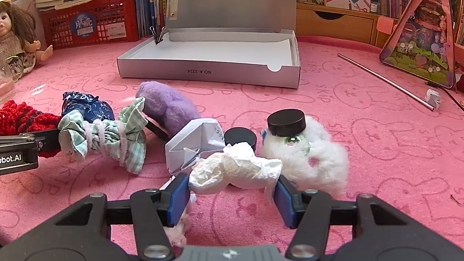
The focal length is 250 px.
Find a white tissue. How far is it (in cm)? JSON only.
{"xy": [236, 166], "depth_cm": 13.4}
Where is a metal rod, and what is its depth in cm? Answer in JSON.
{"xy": [339, 55], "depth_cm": 48.7}
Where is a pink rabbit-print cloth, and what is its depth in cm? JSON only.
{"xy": [410, 154], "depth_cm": 23.0}
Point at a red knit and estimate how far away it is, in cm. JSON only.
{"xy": [17, 119], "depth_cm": 18.2}
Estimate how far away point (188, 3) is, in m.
0.568
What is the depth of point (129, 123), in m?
0.208
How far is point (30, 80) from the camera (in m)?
0.444
